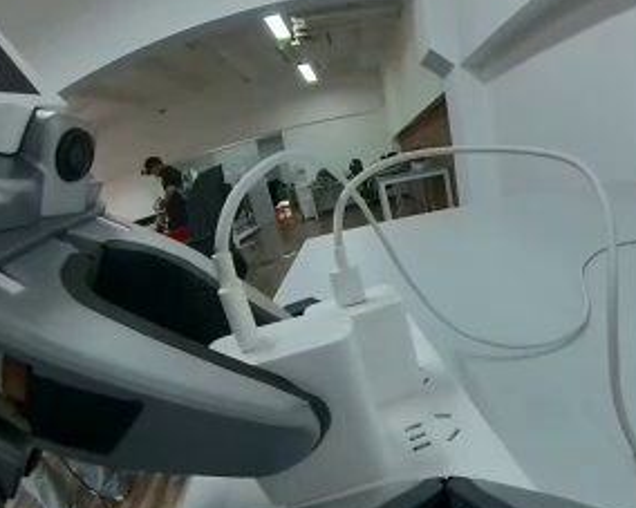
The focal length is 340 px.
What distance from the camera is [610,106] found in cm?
89.1

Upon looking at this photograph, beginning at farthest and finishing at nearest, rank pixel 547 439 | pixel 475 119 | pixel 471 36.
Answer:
pixel 475 119 → pixel 471 36 → pixel 547 439

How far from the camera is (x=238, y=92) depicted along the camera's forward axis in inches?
233.95

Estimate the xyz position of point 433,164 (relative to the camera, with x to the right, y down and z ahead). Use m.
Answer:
(1.385, -1.177, 4.100)

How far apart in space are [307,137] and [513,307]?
5942 mm

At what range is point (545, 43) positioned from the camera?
4.153 ft

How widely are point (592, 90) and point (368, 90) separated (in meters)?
4.99

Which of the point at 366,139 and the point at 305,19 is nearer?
the point at 305,19

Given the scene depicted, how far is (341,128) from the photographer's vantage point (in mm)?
5711

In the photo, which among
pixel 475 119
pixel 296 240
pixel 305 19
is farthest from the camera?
pixel 296 240

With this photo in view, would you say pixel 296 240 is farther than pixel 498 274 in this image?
Yes

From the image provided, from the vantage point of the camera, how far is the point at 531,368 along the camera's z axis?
0.17 metres

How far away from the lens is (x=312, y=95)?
18.778 ft

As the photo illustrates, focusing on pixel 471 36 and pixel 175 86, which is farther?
pixel 175 86

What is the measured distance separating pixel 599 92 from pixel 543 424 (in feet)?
4.69

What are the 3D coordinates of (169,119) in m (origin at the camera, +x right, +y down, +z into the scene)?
(-2.740, -2.384, 6.253)

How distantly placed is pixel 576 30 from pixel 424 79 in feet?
9.20

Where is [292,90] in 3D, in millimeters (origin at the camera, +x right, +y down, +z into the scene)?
(-542, -2717, 5768)

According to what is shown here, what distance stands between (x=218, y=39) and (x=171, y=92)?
1.88 m

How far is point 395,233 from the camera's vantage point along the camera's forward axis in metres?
0.71

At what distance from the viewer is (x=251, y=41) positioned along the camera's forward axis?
16.347ft

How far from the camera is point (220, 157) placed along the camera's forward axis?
6.17 meters

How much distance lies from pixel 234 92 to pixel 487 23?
517.9 centimetres
